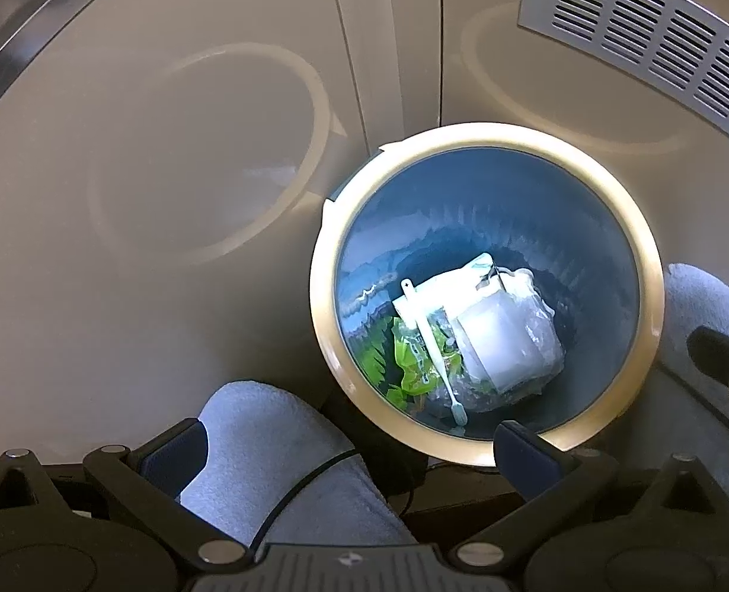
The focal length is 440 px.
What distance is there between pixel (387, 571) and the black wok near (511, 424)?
Not found.
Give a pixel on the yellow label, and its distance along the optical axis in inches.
Not in the image.
